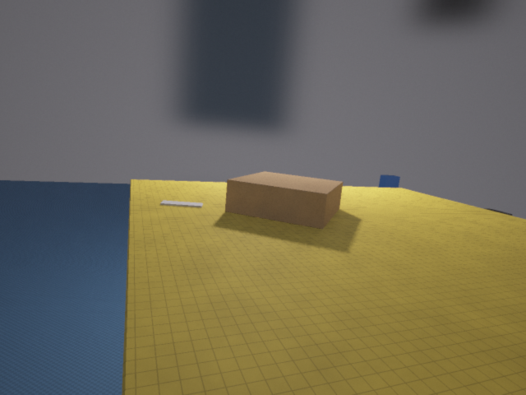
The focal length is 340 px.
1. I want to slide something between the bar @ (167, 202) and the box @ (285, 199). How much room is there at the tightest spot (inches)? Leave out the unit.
2
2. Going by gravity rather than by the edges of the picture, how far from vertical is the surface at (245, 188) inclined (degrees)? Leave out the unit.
0
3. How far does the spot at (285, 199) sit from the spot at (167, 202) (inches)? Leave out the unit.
10
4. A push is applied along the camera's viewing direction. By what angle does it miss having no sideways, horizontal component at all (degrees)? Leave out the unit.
79
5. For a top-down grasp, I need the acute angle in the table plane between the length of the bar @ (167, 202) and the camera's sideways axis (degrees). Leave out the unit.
5
